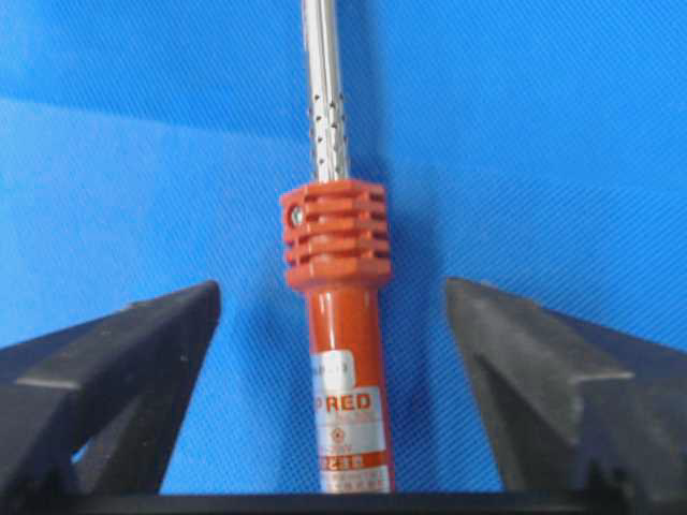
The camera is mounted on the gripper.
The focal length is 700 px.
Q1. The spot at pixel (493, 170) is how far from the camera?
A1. 171 millimetres

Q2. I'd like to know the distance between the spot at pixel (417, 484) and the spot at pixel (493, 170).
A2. 77 millimetres

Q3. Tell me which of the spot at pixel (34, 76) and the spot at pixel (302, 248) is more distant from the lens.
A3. the spot at pixel (34, 76)

